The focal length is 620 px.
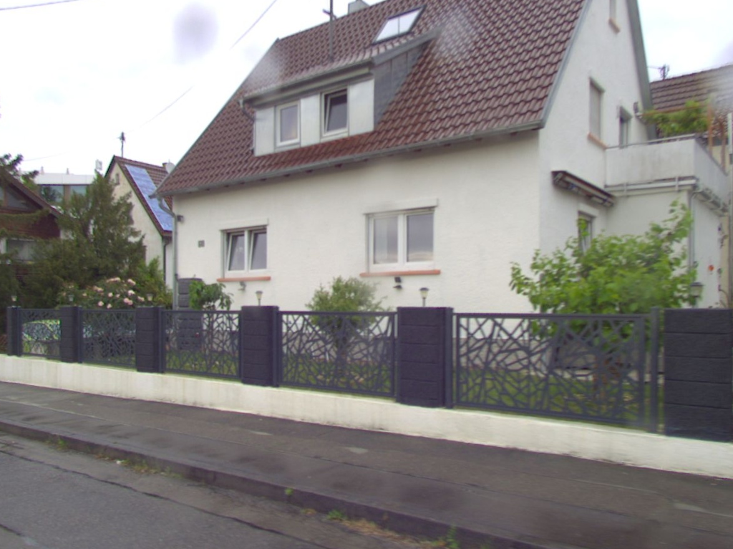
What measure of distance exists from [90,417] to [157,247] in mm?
26227

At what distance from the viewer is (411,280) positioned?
39.4ft

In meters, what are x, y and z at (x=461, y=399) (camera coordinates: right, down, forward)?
(1.04, 1.34, 6.83)

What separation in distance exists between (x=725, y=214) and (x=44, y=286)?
25.9 m

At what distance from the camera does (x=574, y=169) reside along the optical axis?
12.0 m

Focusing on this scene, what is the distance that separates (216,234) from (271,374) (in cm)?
769

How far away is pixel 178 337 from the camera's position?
32.5 feet

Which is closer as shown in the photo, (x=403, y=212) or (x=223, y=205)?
(x=403, y=212)

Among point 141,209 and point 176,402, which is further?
point 141,209

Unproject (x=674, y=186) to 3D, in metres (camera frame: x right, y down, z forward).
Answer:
(6.15, -1.70, 12.99)

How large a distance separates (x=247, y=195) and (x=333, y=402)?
8.23 m

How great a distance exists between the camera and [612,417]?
6.48 m

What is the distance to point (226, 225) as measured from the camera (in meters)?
15.1

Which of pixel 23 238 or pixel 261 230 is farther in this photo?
pixel 23 238

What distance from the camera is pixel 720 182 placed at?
15672 mm

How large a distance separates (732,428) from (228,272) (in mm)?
12091

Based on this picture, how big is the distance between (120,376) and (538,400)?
23.4ft

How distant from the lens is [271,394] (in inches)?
330

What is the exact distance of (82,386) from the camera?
1146 cm

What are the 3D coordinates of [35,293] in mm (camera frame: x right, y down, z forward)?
(-15369, 864, 28048)

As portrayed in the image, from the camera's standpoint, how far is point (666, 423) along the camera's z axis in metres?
5.88

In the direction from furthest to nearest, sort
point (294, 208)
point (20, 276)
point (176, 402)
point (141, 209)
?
point (141, 209) > point (20, 276) > point (294, 208) > point (176, 402)

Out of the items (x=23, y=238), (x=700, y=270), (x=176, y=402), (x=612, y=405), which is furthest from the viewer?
(x=23, y=238)
